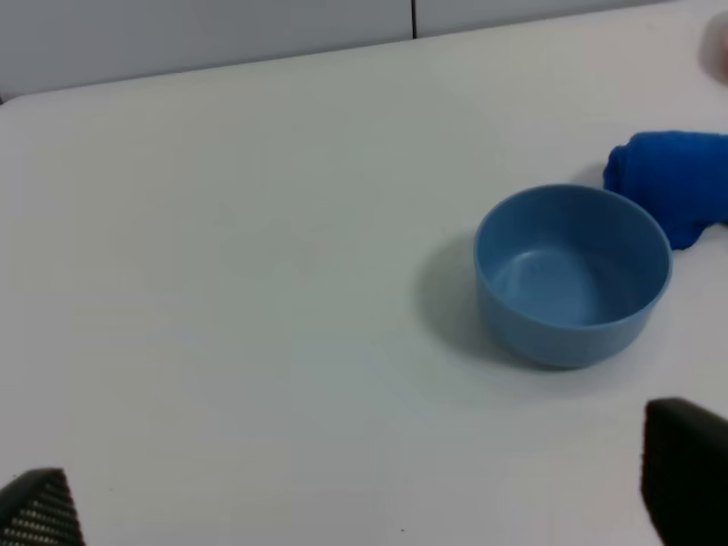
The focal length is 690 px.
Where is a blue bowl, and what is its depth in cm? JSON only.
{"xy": [573, 274], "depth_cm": 46.0}
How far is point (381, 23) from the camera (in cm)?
67.0
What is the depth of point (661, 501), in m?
0.111
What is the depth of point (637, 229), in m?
0.433
